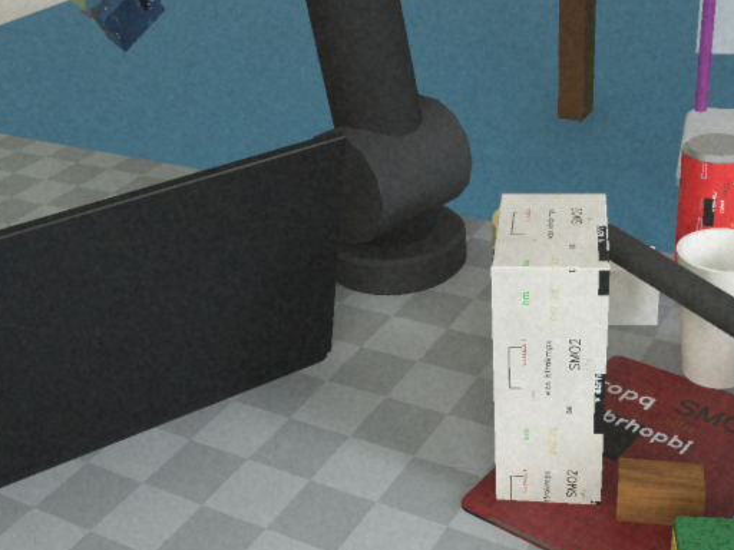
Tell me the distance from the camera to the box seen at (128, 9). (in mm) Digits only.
1121

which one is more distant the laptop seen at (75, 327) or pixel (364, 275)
pixel (364, 275)

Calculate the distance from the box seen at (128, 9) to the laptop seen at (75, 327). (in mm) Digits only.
569

